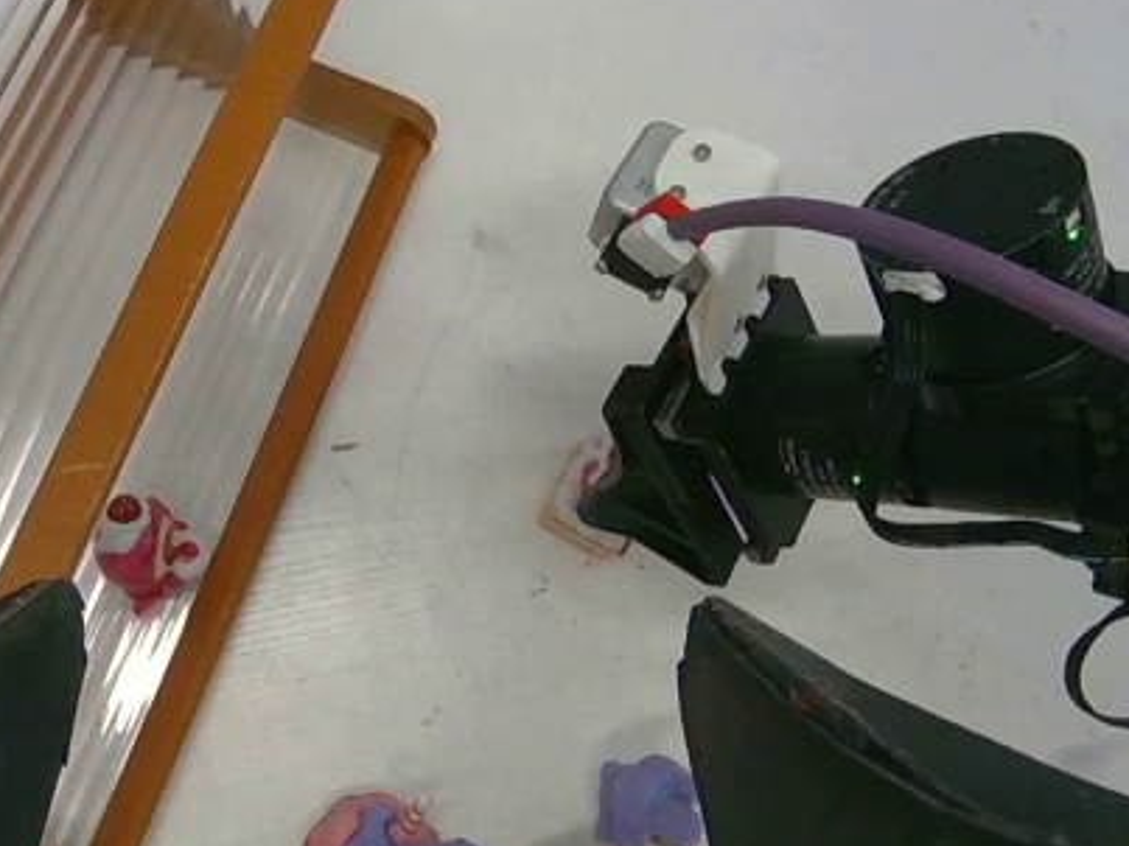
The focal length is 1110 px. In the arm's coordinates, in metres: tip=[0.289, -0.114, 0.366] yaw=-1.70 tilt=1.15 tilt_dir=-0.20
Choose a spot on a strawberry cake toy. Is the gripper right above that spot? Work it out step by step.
Strawberry cake toy: pixel (149, 553)
Where the gripper would land: (303, 728)
Offset right in the picture ≈ -0.066 m
Offset up in the picture ≈ 0.065 m
Picture right, in the arm's axes = (cos(yaw), sin(yaw)) = (cos(-1.70), sin(-1.70)) = (-0.129, -0.992)
Picture up, in the arm's axes = (-sin(yaw), cos(yaw)) = (0.992, -0.129)
Move = offset right * picture right + offset up * picture up = -0.066 * (-0.129, -0.992) + 0.065 * (0.992, -0.129) = (0.073, 0.057) m
Goal = tip + move = (0.289, -0.114) + (0.073, 0.057) = (0.362, -0.057) m
Length of the move = sqrt(0.073^2 + 0.057^2) = 0.093 m
Lined up (within 0.02 m)? 0.093 >= 0.02, so no
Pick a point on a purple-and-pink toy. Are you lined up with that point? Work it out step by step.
Purple-and-pink toy: pixel (648, 813)
Where the gripper would land: (303, 728)
Offset right in the picture ≈ 0.140 m
Offset up in the picture ≈ -0.035 m
Picture right, in the arm's axes = (cos(yaw), sin(yaw)) = (cos(-1.70), sin(-1.70)) = (-0.129, -0.992)
Picture up, in the arm's axes = (-sin(yaw), cos(yaw)) = (0.992, -0.129)
Move = offset right * picture right + offset up * picture up = 0.140 * (-0.129, -0.992) + (-0.035) * (0.992, -0.129) = (-0.053, -0.134) m
Goal = tip + move = (0.289, -0.114) + (-0.053, -0.134) = (0.236, -0.248) m
Length of the move = sqrt((-0.053)^2 + (-0.134)^2) = 0.144 m
Lined up (within 0.02 m)? 0.144 >= 0.02, so no
